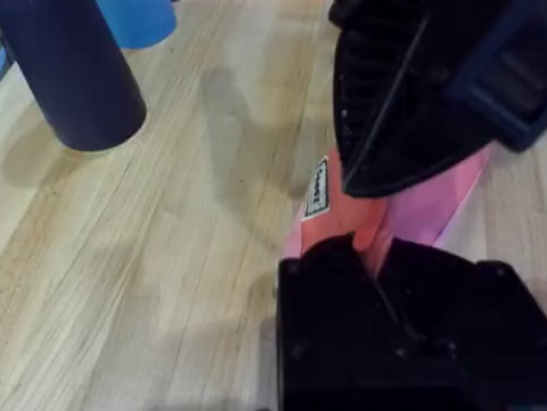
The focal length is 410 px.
which one is more distant the point at [179, 78] or the point at [357, 380] point at [179, 78]
which one is more distant the point at [132, 225] or the point at [250, 113] point at [250, 113]
which one is more distant the point at [408, 364] or the point at [62, 227] point at [62, 227]
From this vantage point, how far off is the point at [122, 284], in centimeters? No need to be exact. Leave out the unit. 27
need distance the point at [179, 78] to the point at [132, 225]
(in centimeters) No need to be exact. Leave out the unit. 15
Kindly provide the distance between the point at [250, 113] and the point at [62, 227]. (in centimeters) No need to be exact. Leave out the unit. 17
